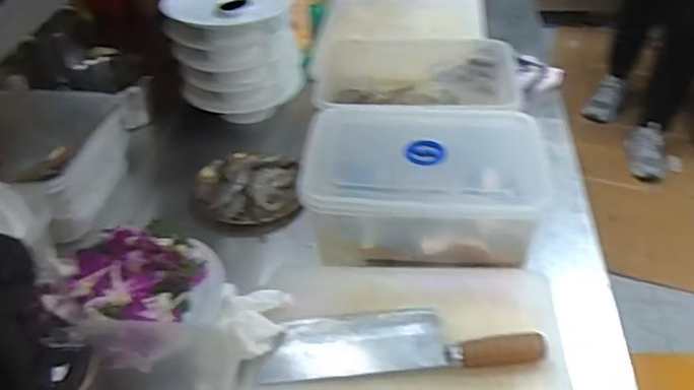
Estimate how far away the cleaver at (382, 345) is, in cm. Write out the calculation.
Edges: (264, 360), (543, 336)
Real size ≈ 30.8 cm
Apparent size = sqrt((543 - 264)^2 + (360 - 336)^2) = 280 px
Focal length ≈ 650 px
Depth = focal length * real size / apparent size = 650 * 30.8 / 280 = 71.5 cm
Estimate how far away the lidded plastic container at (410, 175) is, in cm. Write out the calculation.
Edges: (297, 185), (551, 185)
Real size ≈ 34.3 cm
Apparent size = 551 - 297 = 254 px
Depth = focal length * real size / apparent size = 650 * 34.3 / 254 = 87.8 cm
